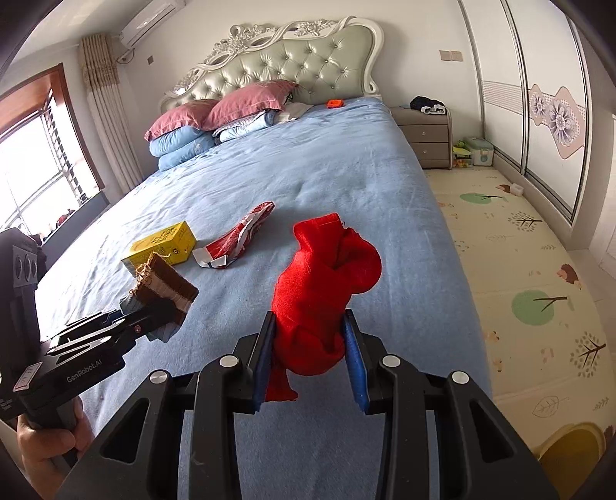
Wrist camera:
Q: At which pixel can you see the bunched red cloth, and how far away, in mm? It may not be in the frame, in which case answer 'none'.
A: (323, 280), 113 millimeters
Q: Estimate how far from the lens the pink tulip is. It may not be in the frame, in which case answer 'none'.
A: none
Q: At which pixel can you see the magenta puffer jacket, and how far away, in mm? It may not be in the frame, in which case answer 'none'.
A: none
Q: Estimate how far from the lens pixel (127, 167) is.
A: 1662 millimeters
